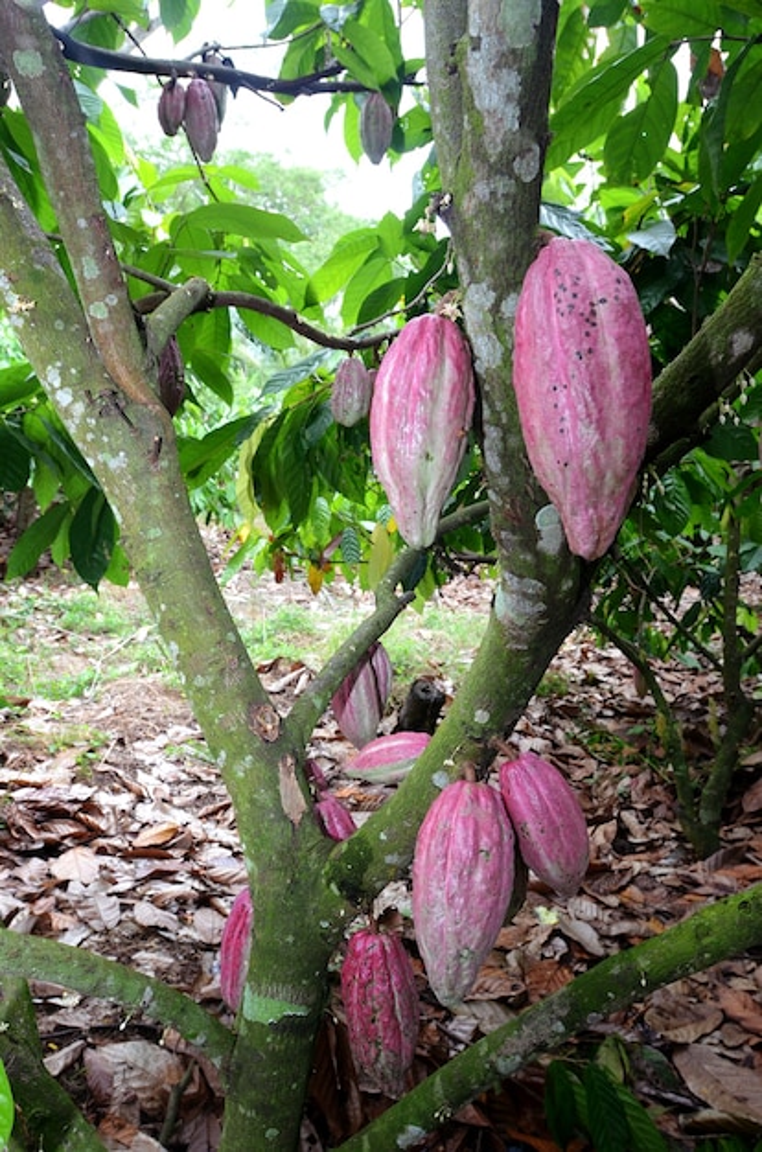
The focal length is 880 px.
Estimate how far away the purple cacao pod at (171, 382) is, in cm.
102.6
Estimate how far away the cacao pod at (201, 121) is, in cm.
137.2
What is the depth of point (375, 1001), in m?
0.870
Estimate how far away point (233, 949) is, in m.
0.931
